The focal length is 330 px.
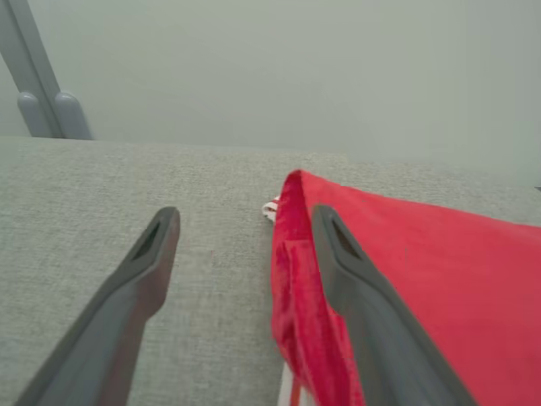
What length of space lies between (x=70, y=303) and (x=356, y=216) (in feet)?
0.469

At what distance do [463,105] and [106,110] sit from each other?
602 mm

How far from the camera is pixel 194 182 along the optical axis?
8.79 inches

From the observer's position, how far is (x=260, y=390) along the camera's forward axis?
0.448 feet

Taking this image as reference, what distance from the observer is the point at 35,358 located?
0.429 ft

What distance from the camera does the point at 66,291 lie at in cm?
15.4

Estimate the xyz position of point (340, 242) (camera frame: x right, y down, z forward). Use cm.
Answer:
(1.9, 1.1, 9.3)

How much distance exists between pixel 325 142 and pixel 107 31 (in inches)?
15.76

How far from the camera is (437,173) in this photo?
272 millimetres

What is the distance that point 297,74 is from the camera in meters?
0.517

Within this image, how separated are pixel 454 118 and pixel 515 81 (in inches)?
3.80

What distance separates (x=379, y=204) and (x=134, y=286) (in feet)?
0.430

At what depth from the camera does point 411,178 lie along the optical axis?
0.847 ft

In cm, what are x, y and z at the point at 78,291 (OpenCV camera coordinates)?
(-9.4, 4.4, 15.5)

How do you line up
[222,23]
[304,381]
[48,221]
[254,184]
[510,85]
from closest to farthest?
[304,381] → [48,221] → [254,184] → [222,23] → [510,85]

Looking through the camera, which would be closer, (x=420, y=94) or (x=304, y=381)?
(x=304, y=381)

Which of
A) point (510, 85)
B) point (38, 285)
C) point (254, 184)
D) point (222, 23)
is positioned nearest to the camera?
point (38, 285)

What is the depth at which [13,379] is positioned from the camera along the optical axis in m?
0.124

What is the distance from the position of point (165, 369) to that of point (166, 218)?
0.246 ft

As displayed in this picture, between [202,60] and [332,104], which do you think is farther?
[332,104]

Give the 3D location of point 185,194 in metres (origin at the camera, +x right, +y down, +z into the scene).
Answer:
(-0.056, -0.005, 0.213)

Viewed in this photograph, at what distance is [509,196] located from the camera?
0.864 ft

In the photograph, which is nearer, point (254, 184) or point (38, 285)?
point (38, 285)
